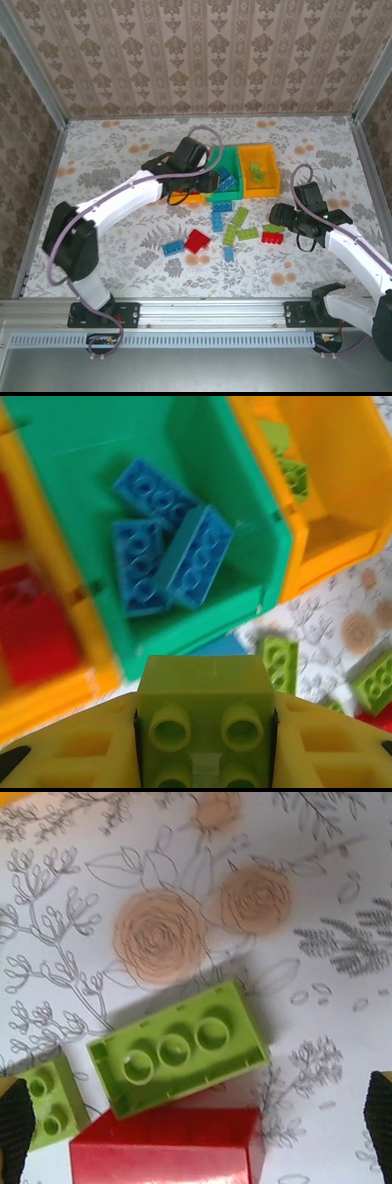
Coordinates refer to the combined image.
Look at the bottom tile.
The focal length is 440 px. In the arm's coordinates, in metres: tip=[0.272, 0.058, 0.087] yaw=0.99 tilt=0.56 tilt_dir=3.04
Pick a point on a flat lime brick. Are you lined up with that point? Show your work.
Flat lime brick: at (177, 1063)
Where the gripper would land: (249, 1036)
Offset right in the image ≈ -0.028 m
Offset up in the image ≈ -0.011 m
Image right, in the arm's axes = (cos(yaw), sin(yaw)) = (cos(0.99), sin(0.99)) = (0.549, 0.836)
Image up, in the arm's axes = (-sin(yaw), cos(yaw)) = (-0.836, 0.549)
Move = offset right · image right + offset up · image up = -0.028 · (0.549, 0.836) + (-0.011) · (-0.836, 0.549) = (-0.006, -0.029) m
Target = tip + move = (0.272, 0.058) + (-0.006, -0.029) = (0.266, 0.029) m
Distance to move = √((-0.006)² + (-0.029)²) = 0.030 m
Lined up (within 0.02 m)? 0.030 ≥ 0.02, so no
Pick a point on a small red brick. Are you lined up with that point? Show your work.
Small red brick: at (168, 1153)
Where the gripper would land: (249, 1036)
Offset right in the image ≈ -0.024 m
Offset up in the image ≈ -0.035 m
Image right, in the arm's axes = (cos(yaw), sin(yaw)) = (cos(0.99), sin(0.99)) = (0.549, 0.836)
Image up, in the arm's axes = (-sin(yaw), cos(yaw)) = (-0.836, 0.549)
Move = offset right · image right + offset up · image up = -0.024 · (0.549, 0.836) + (-0.035) · (-0.836, 0.549) = (0.016, -0.039) m
Target = tip + move = (0.272, 0.058) + (0.016, -0.039) = (0.288, 0.019) m
Distance to move = √(0.016² + (-0.039)²) = 0.042 m
Lined up (within 0.02 m)? 0.042 ≥ 0.02, so no
